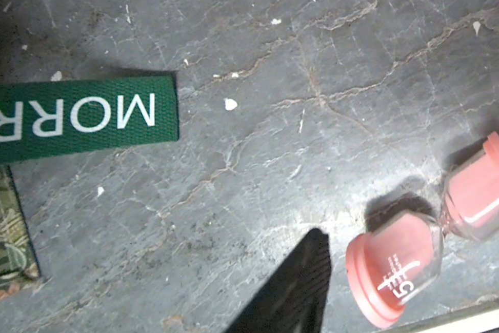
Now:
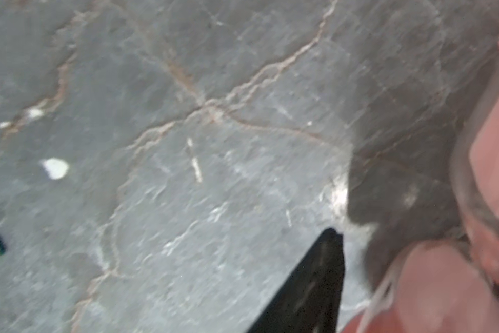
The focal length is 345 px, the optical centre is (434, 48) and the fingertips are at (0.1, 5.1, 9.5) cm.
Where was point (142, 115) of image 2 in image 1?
[287, 92]
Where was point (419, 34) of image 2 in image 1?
[424, 95]
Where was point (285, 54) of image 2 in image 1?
[364, 85]
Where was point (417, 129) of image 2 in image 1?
[411, 137]
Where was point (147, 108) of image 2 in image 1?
[291, 89]
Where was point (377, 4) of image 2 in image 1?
[410, 77]
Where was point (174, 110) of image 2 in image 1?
[303, 94]
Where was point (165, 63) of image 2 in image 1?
[308, 72]
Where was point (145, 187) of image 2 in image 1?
[271, 127]
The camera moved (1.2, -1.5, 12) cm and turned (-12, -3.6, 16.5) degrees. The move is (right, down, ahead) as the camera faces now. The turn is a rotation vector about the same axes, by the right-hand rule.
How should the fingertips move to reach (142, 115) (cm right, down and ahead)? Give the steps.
Match in image 1: (287, 92)
Lens distortion: small
Without the rotation = (287, 92) rotated by (12, 3.6, -16.5) degrees = (321, 56)
Shift in x = 321 - 142 = 179 px
Pixels from centre = 321 - 434 = -113 px
Depth = (focal length · move right - pixels from centre · move ahead) / shift = (345 · 1.2 - (-113) · 12) / 179 = (414 - (-1356)) / 179 = 1770 / 179 = 9.9 cm
Right of the camera = (x - centre x) · depth / focal length = (142 - 434) · 9.9 / 345 = -8.4 cm
Down from the camera = (y - centre y) · depth / focal length = (115 - 48) · 9.9 / 345 = 1.9 cm
Offset = (right, down, depth) - fingertips = (-8.4, 1.9, 9.9) - (0.1, 5.1, 9.5) = (-8.5, -3.2, 0.4) cm
If I closed now, would that point be between the fingertips? no
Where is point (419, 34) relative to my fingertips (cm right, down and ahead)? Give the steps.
Match in image 1: (424, 95)
Lens distortion: small, but non-square pixels can throw off triangulation
Estimated depth ≈ 9.0 cm
Right of the camera = (x - centre x) · depth / focal length = (419 - 434) · 9.0 / 345 = -0.4 cm
Down from the camera = (y - centre y) · depth / focal length = (34 - 48) · 9.0 / 345 = -0.4 cm
Offset = (right, down, depth) - fingertips = (-0.4, -0.4, 9.0) - (0.1, 5.1, 9.5) = (-0.5, -5.5, -0.5) cm
If I closed now, would that point be between the fingertips? no
